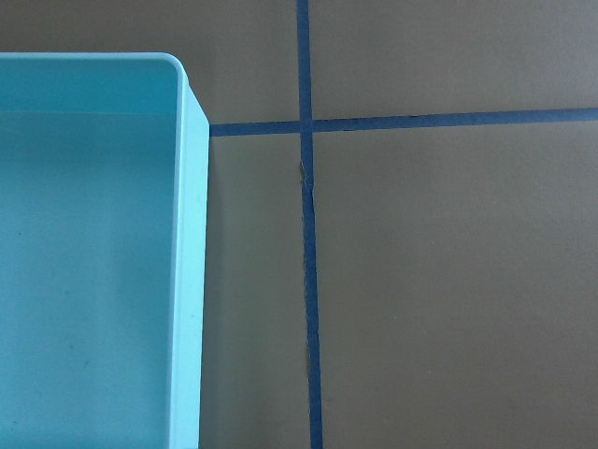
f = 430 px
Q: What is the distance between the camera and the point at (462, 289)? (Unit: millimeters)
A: 361
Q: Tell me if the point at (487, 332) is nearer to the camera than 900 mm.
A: Yes.
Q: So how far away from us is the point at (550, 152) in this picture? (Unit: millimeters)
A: 363
